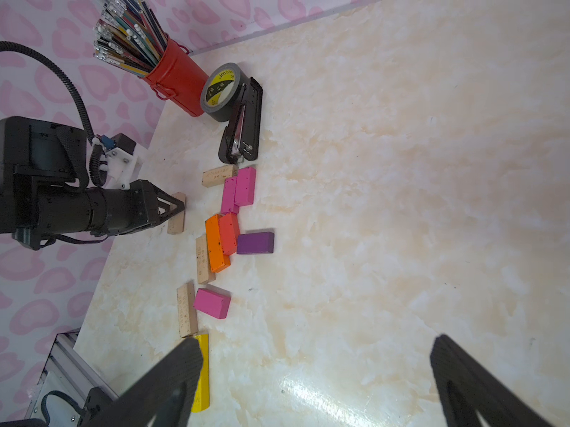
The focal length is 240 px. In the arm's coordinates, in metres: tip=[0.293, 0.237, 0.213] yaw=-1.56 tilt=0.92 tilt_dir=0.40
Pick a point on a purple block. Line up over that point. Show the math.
Purple block: pixel (254, 242)
Going straight down, the gripper lands at: (394, 327)
Gap right in the picture ~ -0.188 m
Gap up in the picture ~ 0.105 m
Picture right, in the arm's axes = (cos(yaw), sin(yaw)) = (cos(-1.56), sin(-1.56)) = (0.011, -1.000)
Picture up, in the arm's axes = (-sin(yaw), cos(yaw)) = (1.000, 0.011)
Move = gap right * picture right + gap up * picture up = -0.188 * (0.011, -1.000) + 0.105 * (1.000, 0.011) = (0.103, 0.189) m
Goal = tip + move = (0.293, 0.237) + (0.103, 0.189) = (0.396, 0.426) m
Length of the move = sqrt(0.103**2 + 0.189**2) = 0.215 m
Lined up before moving (within 0.02 m)? 0.215 >= 0.02, so no
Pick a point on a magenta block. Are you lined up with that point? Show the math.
Magenta block: pixel (211, 303)
Going straight down, the gripper lands at: (394, 327)
Gap right in the picture ~ -0.263 m
Gap up in the picture ~ 0.024 m
Picture right, in the arm's axes = (cos(yaw), sin(yaw)) = (cos(-1.56), sin(-1.56)) = (0.011, -1.000)
Picture up, in the arm's axes = (-sin(yaw), cos(yaw)) = (1.000, 0.011)
Move = gap right * picture right + gap up * picture up = -0.263 * (0.011, -1.000) + 0.024 * (1.000, 0.011) = (0.021, 0.263) m
Goal = tip + move = (0.293, 0.237) + (0.021, 0.263) = (0.314, 0.500) m
Length of the move = sqrt(0.021**2 + 0.263**2) = 0.264 m
Lined up (within 0.02 m)? 0.264 >= 0.02, so no
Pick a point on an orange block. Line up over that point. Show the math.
Orange block: pixel (220, 263)
Going straight down, the gripper lands at: (394, 327)
Gap right in the picture ~ -0.252 m
Gap up in the picture ~ 0.080 m
Picture right, in the arm's axes = (cos(yaw), sin(yaw)) = (cos(-1.56), sin(-1.56)) = (0.011, -1.000)
Picture up, in the arm's axes = (-sin(yaw), cos(yaw)) = (1.000, 0.011)
Move = gap right * picture right + gap up * picture up = -0.252 * (0.011, -1.000) + 0.080 * (1.000, 0.011) = (0.077, 0.253) m
Goal = tip + move = (0.293, 0.237) + (0.077, 0.253) = (0.370, 0.490) m
Length of the move = sqrt(0.077**2 + 0.253**2) = 0.264 m
Lined up before moving (within 0.02 m)? 0.264 >= 0.02, so no
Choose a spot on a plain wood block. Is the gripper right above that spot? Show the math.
Plain wood block: pixel (216, 175)
Going straight down, the gripper lands at: (394, 327)
Gap right in the picture ~ -0.284 m
Gap up in the picture ~ 0.230 m
Picture right, in the arm's axes = (cos(yaw), sin(yaw)) = (cos(-1.56), sin(-1.56)) = (0.011, -1.000)
Picture up, in the arm's axes = (-sin(yaw), cos(yaw)) = (1.000, 0.011)
Move = gap right * picture right + gap up * picture up = -0.284 * (0.011, -1.000) + 0.230 * (1.000, 0.011) = (0.227, 0.287) m
Goal = tip + move = (0.293, 0.237) + (0.227, 0.287) = (0.520, 0.524) m
Length of the move = sqrt(0.227**2 + 0.287**2) = 0.366 m
Lined up (within 0.02 m)? 0.366 >= 0.02, so no
